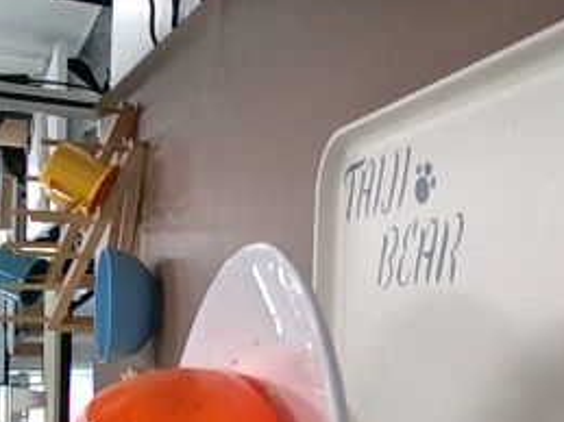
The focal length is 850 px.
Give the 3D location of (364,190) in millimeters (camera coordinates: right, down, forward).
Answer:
(45, -10, 456)

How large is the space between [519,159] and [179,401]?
15.9 centimetres

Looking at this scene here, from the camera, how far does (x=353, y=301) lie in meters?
0.46

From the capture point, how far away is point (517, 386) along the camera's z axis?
0.30 m

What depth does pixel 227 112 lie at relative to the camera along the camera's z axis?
0.74m

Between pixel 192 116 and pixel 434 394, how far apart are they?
0.55 m

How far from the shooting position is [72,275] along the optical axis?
116.0 centimetres

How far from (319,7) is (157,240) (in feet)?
1.69

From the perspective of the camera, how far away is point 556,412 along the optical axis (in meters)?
0.28

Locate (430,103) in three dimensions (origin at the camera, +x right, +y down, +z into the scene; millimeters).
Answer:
(67, -48, 381)

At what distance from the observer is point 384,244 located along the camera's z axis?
0.42 m

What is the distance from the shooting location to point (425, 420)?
1.203 ft

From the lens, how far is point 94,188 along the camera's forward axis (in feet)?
3.57

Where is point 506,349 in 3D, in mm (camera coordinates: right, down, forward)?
(85, 52, 311)

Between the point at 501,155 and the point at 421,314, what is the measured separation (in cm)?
9.0

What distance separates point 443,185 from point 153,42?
775mm

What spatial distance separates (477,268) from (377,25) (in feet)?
0.57

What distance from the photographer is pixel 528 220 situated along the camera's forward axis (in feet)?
1.01
